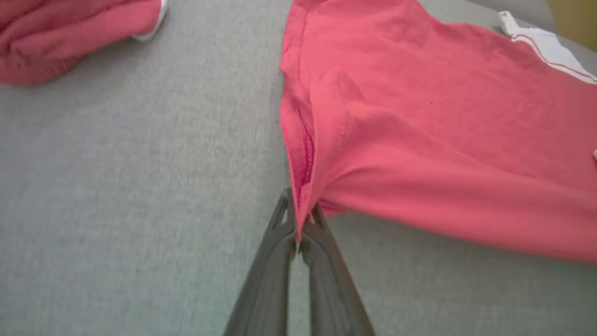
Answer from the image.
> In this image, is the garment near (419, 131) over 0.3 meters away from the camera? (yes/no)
No.
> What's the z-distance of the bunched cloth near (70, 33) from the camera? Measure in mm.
Roughly 129 millimeters.
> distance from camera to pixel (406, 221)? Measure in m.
Estimated at 0.137 meters.
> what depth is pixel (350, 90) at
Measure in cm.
Roughly 16.3 centimeters.
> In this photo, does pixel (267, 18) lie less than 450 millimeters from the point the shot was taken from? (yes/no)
Yes.
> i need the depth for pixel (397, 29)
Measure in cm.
Looks like 21.4 centimeters.
